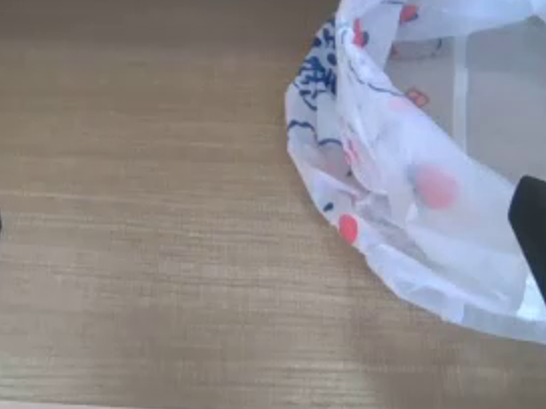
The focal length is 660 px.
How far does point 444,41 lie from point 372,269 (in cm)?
20.2

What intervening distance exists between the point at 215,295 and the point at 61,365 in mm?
86

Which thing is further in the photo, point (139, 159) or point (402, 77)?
point (402, 77)

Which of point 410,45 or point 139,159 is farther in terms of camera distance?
point 410,45

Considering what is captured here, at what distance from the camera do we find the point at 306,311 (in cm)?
34.9

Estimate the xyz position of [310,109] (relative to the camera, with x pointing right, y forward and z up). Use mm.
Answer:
(21, 409, 57)

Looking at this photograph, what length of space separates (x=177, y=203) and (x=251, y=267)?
0.058m

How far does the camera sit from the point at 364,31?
1.366ft

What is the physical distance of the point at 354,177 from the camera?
37.6cm

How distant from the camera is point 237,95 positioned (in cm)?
43.3

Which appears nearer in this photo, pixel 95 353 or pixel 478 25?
pixel 95 353

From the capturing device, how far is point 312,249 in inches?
14.61

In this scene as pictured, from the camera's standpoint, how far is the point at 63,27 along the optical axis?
17.78 inches

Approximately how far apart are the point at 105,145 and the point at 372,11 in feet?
0.594

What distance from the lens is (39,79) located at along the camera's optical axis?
1.381 ft

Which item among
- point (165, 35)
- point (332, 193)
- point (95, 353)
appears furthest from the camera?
point (165, 35)

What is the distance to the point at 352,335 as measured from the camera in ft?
1.135

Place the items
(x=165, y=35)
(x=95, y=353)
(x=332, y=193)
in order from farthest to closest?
(x=165, y=35), (x=332, y=193), (x=95, y=353)

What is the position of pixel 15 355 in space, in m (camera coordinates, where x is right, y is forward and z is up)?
(-0.127, 0.314, -0.075)

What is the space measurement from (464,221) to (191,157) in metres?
0.161

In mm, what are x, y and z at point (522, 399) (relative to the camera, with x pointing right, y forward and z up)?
(122, 342, -97)

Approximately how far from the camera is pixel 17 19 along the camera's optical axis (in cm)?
45.2

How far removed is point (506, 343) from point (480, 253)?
2.85 inches
